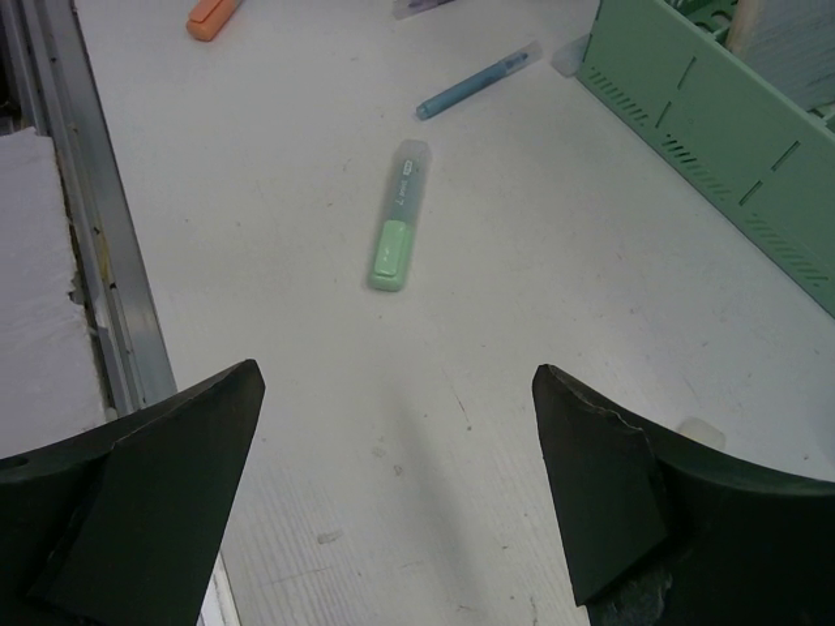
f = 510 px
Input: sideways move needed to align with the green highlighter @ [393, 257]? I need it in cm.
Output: left: 1.1 centimetres
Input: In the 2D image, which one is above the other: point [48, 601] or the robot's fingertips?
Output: the robot's fingertips
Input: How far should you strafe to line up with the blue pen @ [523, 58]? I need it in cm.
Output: right: 9.0 centimetres
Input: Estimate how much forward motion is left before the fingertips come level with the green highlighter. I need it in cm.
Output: 15.9 centimetres
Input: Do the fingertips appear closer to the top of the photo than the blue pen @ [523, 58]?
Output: no
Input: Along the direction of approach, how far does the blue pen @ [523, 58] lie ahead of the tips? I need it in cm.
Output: 34.2 centimetres
